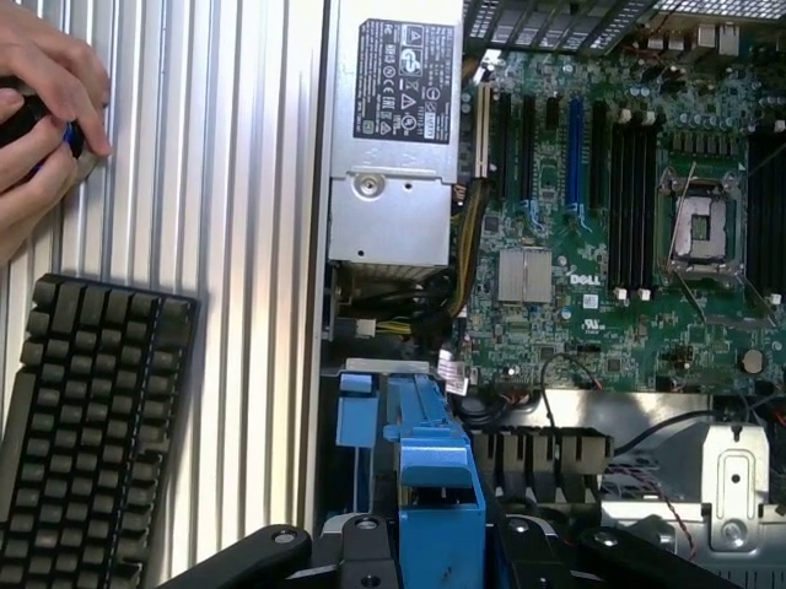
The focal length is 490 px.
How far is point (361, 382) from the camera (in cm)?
24.7
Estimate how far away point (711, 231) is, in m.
0.403
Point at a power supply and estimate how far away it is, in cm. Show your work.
Location: (393, 147)
Endpoints: (330, 130), (459, 134)
Span in pixels = √((459 - 330)² + (134 - 130)²) = 129 px
Actual span ≈ 6.6 cm
Depth = focal length · actual span / span in pixels = 490 · 6.6 / 129 = 25.1 cm
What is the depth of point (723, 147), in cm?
40.2
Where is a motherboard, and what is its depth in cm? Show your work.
Location: (614, 209)
Endpoints: (622, 390), (624, 50)
Span in pixels = √((624 - 622)² + (390 - 50)²) = 340 px
Actual span ≈ 28.5 cm
Depth = focal length · actual span / span in pixels = 490 · 28.5 / 340 = 41.1 cm
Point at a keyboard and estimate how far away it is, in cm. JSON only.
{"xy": [86, 428], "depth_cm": 35.9}
